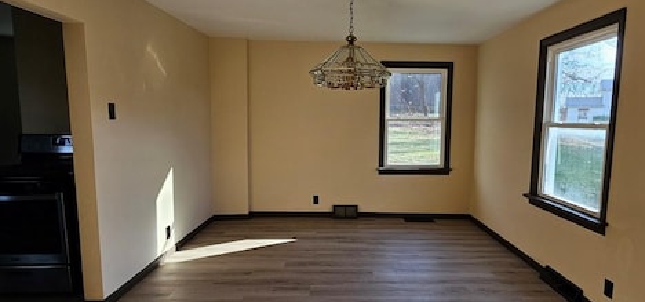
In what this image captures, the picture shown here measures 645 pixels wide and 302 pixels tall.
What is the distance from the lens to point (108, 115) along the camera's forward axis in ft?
8.88

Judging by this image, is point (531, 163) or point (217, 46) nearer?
point (531, 163)

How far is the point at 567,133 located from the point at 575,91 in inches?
13.3

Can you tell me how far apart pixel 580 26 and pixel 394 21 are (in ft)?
5.29

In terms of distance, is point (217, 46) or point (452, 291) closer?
point (452, 291)

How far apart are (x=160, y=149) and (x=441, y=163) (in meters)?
3.40

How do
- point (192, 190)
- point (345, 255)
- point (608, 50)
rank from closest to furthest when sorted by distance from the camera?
point (608, 50), point (345, 255), point (192, 190)

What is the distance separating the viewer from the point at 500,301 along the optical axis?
264 centimetres

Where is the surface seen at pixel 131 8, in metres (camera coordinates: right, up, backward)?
(-1.47, 1.10, -3.01)

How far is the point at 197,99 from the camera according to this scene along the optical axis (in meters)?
4.41

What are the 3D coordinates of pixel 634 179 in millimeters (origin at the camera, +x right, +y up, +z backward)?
(1911, -177, -2086)

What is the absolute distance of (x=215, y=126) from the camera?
16.0 ft

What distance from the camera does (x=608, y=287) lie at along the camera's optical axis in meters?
2.29

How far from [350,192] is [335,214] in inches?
14.3

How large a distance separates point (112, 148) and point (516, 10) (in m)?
3.44

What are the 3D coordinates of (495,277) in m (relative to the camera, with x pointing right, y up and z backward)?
(1.50, -1.10, -3.04)

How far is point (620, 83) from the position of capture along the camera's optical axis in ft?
7.20

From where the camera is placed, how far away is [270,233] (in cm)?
436

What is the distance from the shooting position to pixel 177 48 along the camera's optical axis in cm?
383

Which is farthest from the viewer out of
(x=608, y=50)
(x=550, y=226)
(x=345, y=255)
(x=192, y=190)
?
(x=192, y=190)

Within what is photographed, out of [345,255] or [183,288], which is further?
[345,255]

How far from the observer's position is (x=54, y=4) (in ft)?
7.44

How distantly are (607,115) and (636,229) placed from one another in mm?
789
